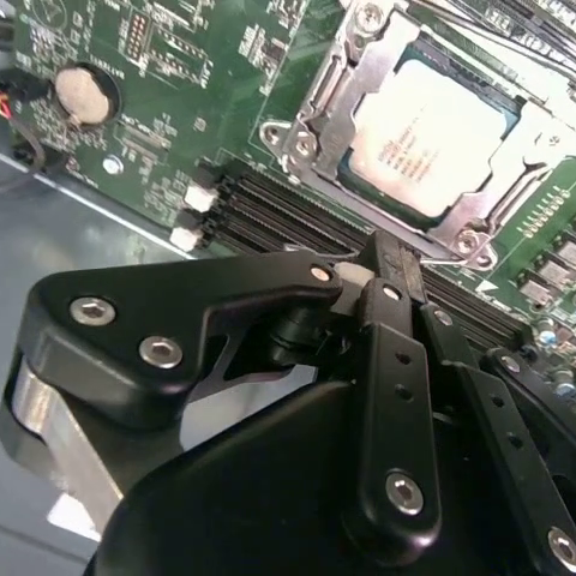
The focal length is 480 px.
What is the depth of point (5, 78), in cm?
16.7
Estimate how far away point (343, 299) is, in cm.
12.2
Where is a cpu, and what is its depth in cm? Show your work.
Position in the image: (435, 136)
Opposite edges: (364, 100), (481, 182)
Span in pixels = √((481 - 364)² + (182 - 100)²) = 143 px
Actual span ≈ 4.9 cm
Depth = focal length × actual span / span in pixels = 480 × 4.9 / 143 = 16.4 cm
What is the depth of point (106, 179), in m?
0.198
